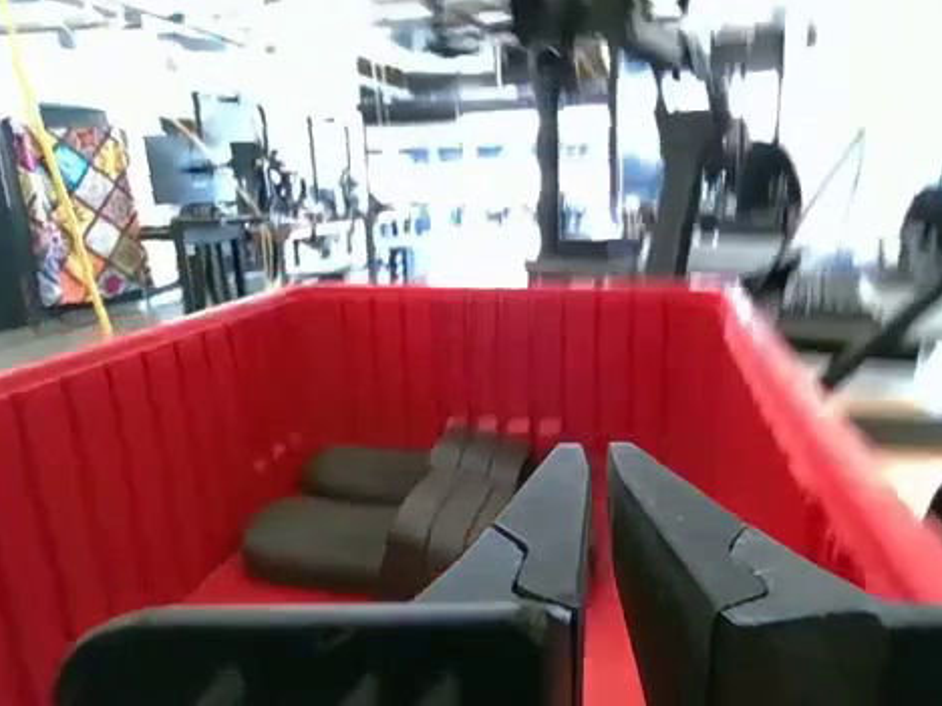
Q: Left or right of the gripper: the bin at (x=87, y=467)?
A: left
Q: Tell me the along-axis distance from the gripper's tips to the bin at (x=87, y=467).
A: ~26 centimeters
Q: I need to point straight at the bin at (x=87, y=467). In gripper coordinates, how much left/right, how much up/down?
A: left: 29 centimeters, down: 15 centimeters
